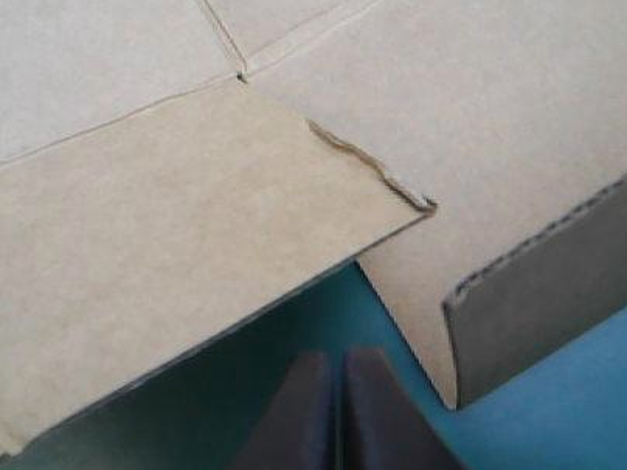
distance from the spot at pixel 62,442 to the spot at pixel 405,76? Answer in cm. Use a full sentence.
A string stretched from the spot at pixel 62,442 to the spot at pixel 405,76 would measure 13.5 centimetres.

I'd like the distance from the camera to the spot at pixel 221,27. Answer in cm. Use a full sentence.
The camera sees the spot at pixel 221,27 at a depth of 22.0 centimetres.

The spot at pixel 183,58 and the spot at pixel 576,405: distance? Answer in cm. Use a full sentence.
The real-world distance between the spot at pixel 183,58 and the spot at pixel 576,405 is approximately 14.3 centimetres.

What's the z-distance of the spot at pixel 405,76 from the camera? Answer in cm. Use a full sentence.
The photo places the spot at pixel 405,76 at a depth of 21.5 centimetres.

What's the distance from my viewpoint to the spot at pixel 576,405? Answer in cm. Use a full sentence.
Seen from the camera, the spot at pixel 576,405 lies at a depth of 20.0 centimetres.

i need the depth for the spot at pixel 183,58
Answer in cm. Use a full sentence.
From the look of it, the spot at pixel 183,58 is 22.0 centimetres from the camera.

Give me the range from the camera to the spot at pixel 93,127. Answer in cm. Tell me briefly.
The spot at pixel 93,127 sits 21.8 centimetres from the camera.

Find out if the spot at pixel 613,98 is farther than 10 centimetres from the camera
yep

